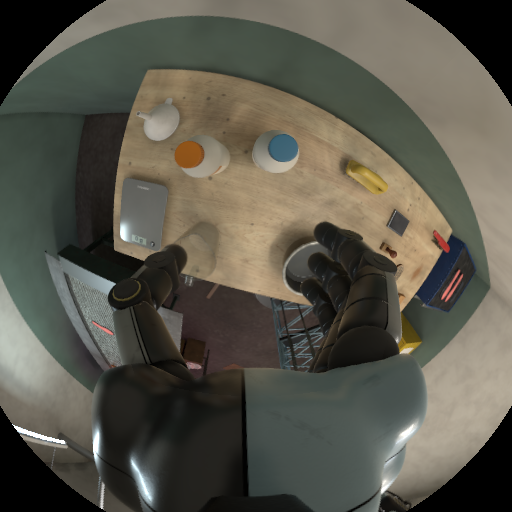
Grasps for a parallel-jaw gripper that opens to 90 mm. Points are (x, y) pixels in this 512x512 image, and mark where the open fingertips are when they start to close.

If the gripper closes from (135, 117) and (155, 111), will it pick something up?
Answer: Yes

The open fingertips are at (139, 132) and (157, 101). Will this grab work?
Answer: Yes

